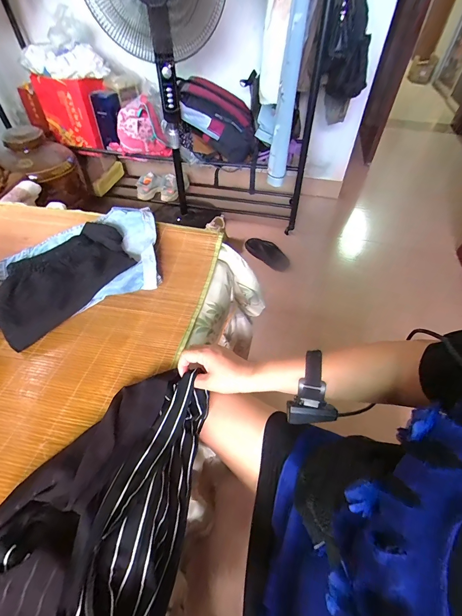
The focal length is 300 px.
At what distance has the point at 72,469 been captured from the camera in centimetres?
37.7

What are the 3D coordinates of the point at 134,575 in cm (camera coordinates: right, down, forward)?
(-10.5, 29.0, 32.0)

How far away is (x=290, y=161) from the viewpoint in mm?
1431

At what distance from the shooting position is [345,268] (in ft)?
5.925

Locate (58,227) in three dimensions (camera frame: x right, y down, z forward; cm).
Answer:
(-44.5, -20.6, 76.0)

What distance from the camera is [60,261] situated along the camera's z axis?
61.2cm

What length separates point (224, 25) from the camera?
121.4 centimetres

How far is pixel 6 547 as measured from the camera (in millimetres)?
319

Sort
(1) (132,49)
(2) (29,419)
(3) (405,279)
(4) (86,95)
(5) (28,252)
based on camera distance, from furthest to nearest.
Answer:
(3) (405,279), (4) (86,95), (1) (132,49), (5) (28,252), (2) (29,419)

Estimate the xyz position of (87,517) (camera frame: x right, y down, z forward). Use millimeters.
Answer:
(-165, 240, 339)

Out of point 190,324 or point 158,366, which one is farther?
point 190,324

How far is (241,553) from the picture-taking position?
0.751m

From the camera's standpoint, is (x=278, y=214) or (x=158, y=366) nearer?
(x=158, y=366)

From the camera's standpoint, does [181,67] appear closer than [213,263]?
No

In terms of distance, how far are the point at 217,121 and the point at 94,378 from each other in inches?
50.27

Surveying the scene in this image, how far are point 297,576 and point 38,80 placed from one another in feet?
6.321

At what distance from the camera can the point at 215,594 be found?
0.687m

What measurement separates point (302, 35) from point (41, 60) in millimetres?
1169

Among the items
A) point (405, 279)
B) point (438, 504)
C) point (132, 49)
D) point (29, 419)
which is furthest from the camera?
point (405, 279)

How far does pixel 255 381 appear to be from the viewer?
42.8 centimetres

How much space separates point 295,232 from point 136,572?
62.78 inches

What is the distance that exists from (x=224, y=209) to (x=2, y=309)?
140.1cm

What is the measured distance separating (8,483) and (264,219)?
1565mm
